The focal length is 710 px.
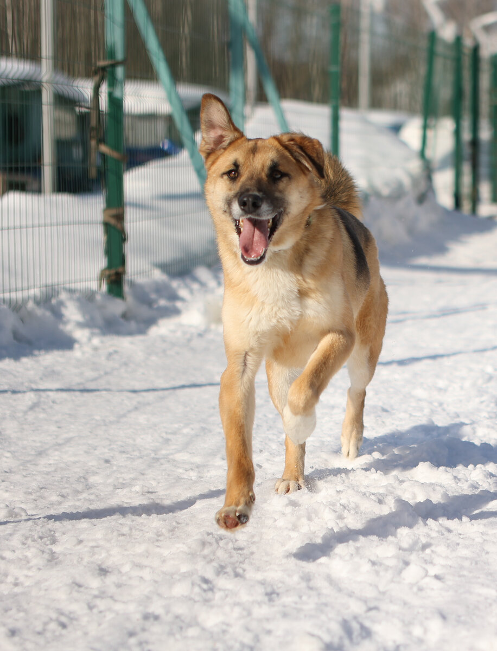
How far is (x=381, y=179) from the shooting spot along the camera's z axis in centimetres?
1130

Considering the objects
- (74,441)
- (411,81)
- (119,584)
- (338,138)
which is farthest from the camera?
(411,81)

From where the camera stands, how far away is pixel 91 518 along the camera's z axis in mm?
2910

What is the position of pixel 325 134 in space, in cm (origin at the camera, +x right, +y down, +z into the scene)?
(111, -276, 1027)

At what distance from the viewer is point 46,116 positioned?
18.2ft

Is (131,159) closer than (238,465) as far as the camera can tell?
No

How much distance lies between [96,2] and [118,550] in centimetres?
501

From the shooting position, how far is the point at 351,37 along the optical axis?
11.2 metres

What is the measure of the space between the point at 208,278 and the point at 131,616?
5.46 metres

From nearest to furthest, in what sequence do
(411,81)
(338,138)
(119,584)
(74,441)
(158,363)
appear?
(119,584)
(74,441)
(158,363)
(338,138)
(411,81)

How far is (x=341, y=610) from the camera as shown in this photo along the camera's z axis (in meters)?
2.08

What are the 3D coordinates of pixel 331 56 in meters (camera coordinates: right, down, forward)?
(1.15, -3.74, 9.88)

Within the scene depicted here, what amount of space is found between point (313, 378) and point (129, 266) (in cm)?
414

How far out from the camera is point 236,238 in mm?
3119

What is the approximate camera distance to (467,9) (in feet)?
129

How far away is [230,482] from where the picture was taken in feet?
8.66

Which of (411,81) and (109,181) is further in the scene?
(411,81)

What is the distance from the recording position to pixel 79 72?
5.79 meters

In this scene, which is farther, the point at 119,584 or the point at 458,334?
the point at 458,334

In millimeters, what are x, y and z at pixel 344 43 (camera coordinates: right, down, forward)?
(1450, -4267, 10742)

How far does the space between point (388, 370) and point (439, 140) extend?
15237 mm

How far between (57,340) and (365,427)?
102 inches

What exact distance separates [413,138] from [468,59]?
5.58m
